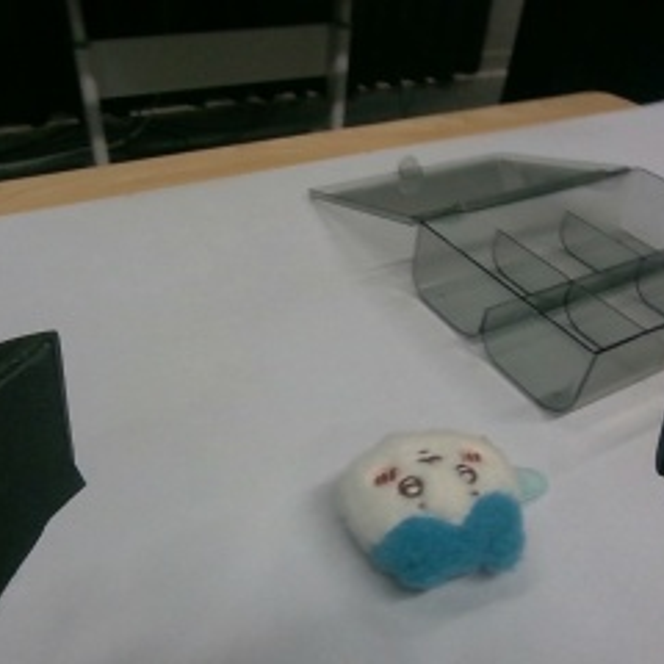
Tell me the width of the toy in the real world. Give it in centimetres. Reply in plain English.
6.2 cm, roughly.
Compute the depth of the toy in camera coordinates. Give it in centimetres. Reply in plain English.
Around 20.3 cm.
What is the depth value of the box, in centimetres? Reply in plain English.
34.6 cm.
